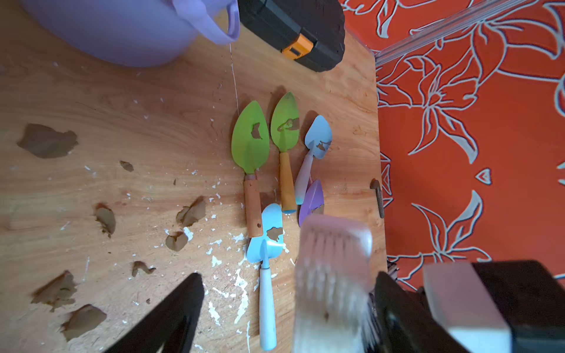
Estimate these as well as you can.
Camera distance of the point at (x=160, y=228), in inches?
9.2 in.
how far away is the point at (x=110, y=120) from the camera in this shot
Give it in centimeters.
21.0 cm.
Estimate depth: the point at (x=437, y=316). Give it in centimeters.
9.3 cm.
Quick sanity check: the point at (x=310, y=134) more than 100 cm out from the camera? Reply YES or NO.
NO.
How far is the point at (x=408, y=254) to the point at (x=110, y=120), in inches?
33.5 in.
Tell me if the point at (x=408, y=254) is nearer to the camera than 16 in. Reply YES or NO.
NO.
